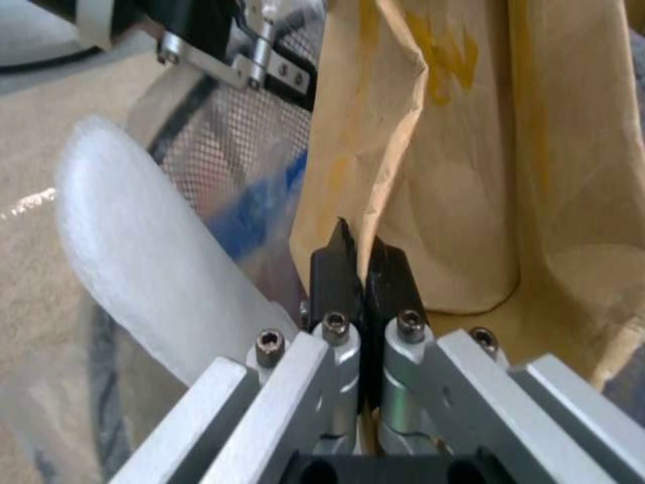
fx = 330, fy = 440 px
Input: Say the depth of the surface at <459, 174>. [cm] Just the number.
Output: 17.7
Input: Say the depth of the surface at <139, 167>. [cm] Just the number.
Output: 14.4
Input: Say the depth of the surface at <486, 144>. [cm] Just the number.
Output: 17.1
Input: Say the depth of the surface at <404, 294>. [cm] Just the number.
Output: 10.2
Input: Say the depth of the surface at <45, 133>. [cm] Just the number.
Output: 71.9
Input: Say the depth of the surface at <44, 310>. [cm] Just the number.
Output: 46.8
